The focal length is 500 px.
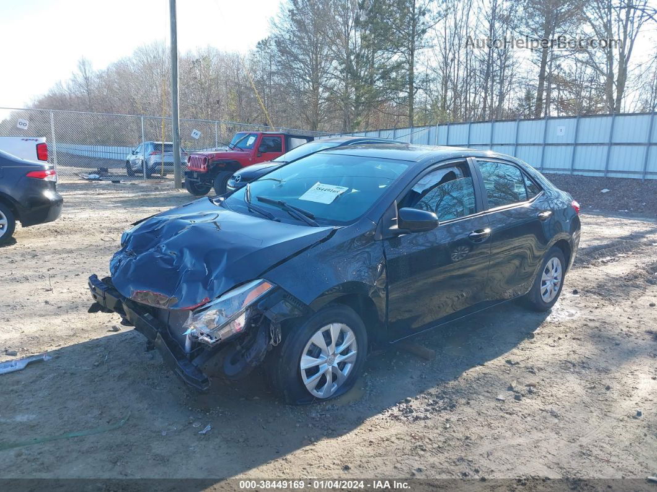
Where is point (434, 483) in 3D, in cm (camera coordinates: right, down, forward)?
(58, 131, 277)

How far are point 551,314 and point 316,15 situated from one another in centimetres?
3341

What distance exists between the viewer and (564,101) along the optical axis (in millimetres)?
28498

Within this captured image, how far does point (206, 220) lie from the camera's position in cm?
388

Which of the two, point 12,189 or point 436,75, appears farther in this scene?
point 436,75

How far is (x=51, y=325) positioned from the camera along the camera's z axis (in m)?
4.65

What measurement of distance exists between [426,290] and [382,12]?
106ft

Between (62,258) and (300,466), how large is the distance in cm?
556

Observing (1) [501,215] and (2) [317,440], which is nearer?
(2) [317,440]

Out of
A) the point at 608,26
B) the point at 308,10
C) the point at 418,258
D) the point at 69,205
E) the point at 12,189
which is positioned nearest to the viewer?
the point at 418,258

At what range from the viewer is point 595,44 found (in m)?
24.7

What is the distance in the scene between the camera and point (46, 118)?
57.7 feet

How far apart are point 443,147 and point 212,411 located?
3.15 m

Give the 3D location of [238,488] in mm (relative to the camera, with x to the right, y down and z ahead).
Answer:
(-468, 1272, 2631)

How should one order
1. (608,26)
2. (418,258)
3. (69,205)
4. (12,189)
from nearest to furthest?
(418,258)
(12,189)
(69,205)
(608,26)

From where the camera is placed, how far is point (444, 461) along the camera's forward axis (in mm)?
2957

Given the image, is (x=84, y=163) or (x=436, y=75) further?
(x=436, y=75)

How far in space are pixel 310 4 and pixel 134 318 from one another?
3517cm

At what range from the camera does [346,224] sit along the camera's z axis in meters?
3.63

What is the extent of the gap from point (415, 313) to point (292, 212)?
125 centimetres

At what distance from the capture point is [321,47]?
3472cm

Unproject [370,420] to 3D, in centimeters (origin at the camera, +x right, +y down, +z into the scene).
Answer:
(28, 116, 335)

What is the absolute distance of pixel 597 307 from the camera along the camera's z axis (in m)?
5.82
